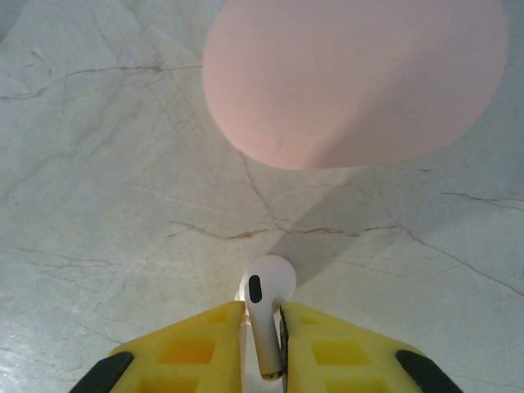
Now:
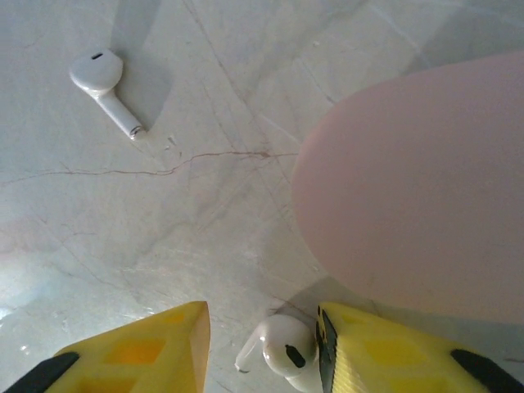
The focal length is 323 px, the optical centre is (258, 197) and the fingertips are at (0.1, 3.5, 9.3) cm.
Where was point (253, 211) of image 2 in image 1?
[145, 132]
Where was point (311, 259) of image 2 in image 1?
[209, 174]
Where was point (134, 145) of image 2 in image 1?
out of view
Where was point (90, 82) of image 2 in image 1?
out of view
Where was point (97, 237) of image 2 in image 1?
out of view
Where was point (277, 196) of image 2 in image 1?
[172, 112]
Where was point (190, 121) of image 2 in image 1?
[62, 31]
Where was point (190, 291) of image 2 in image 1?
[67, 238]
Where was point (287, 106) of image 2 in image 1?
[180, 17]
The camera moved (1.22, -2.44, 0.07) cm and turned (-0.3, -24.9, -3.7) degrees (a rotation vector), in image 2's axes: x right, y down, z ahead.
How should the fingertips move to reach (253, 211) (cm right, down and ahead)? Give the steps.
Same point in image 1: (145, 132)
Lens distortion: small
Corrected for the turn = (145, 132) rotated by (0.3, 24.9, 3.7) degrees = (294, 131)
Disparity in y = 131 - 211 = -80 px
Pixels from centre = 131 - 197 = -66 px
Depth = (focal length · move down - pixels from centre · move ahead) / disparity = (323 · (-2.44) - (-66) · 0.07) / (-80) = (-788.12 - (-4.62)) / (-80) = -783.5 / (-80) = 9.8 cm
Right of the camera = (x - centre x) · depth / focal length = (253 - 258) · 9.8 / 323 = -0.2 cm
Down from the camera = (y - centre y) · depth / focal length = (211 - 197) · 9.8 / 323 = 0.4 cm
From the fingertips = (right, down, depth) - fingertips = (-0.2, 0.4, 9.8) - (0.1, 3.5, 9.3) = (-0.3, -3.1, 0.5) cm
Between the fingers? no
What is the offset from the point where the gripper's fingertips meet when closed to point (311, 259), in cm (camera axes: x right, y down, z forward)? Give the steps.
Same point in image 1: (209, 174)
Lens distortion: small
Corrected for the turn = (209, 174) rotated by (0.3, 24.9, 3.7) degrees = (354, 173)
Disparity in y = 173 - 259 = -86 px
Pixels from centre = 173 - 197 = -24 px
Depth = (focal length · move down - pixels from centre · move ahead) / disparity = (323 · (-2.44) - (-24) · 0.07) / (-86) = (-788.12 - (-1.68)) / (-86) = -786.44 / (-86) = 9.1 cm
Right of the camera = (x - centre x) · depth / focal length = (311 - 258) · 9.1 / 323 = 1.5 cm
Down from the camera = (y - centre y) · depth / focal length = (259 - 197) · 9.1 / 323 = 1.7 cm
From the fingertips = (right, down, depth) - fingertips = (1.5, 1.7, 9.1) - (0.1, 3.5, 9.3) = (1.4, -1.8, -0.2) cm
Between the fingers? maybe
